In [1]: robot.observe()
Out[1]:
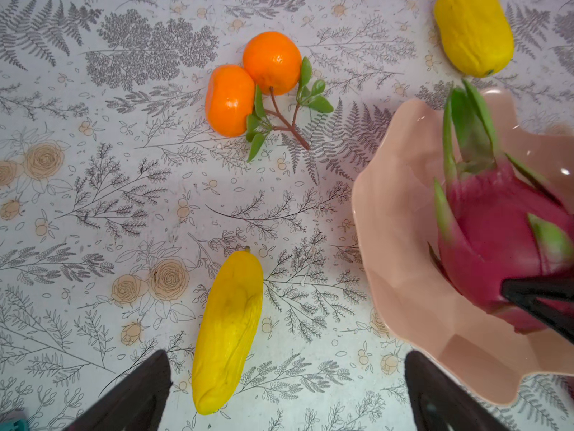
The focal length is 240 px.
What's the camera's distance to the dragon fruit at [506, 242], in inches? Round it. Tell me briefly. Somewhere near 6 inches.
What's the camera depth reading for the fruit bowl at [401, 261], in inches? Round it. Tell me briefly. Around 10 inches.
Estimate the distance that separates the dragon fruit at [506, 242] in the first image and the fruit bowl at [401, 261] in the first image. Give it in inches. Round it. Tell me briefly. Looks like 4 inches.
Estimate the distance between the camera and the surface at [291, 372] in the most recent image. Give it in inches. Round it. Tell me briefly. It's about 9 inches away.
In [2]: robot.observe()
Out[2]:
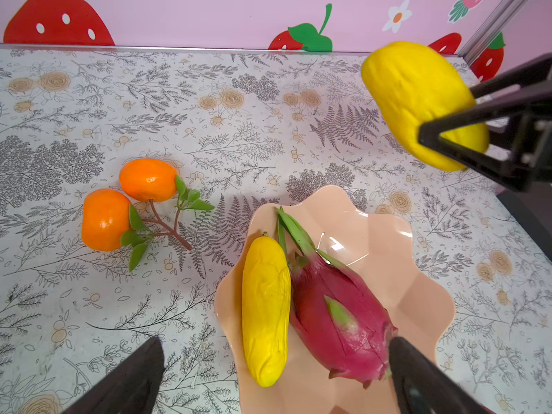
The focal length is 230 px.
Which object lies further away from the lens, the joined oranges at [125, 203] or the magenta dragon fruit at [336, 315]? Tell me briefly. Probably the joined oranges.
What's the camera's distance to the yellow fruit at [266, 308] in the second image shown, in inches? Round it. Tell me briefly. It's about 8 inches away.
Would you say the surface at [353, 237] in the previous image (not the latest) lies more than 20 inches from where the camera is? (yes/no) no
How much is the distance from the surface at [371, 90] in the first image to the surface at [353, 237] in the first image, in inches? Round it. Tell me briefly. My estimate is 7 inches.
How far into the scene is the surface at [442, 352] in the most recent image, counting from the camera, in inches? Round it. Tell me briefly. The depth is 11 inches.
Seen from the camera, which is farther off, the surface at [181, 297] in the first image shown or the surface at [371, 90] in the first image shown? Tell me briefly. the surface at [371, 90] in the first image shown
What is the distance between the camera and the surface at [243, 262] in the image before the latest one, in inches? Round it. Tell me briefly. It's about 8 inches away.
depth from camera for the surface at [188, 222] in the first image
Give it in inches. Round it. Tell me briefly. Close to 10 inches.
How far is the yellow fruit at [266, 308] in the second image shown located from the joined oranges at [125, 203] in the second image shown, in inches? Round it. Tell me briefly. Straight line: 7 inches.
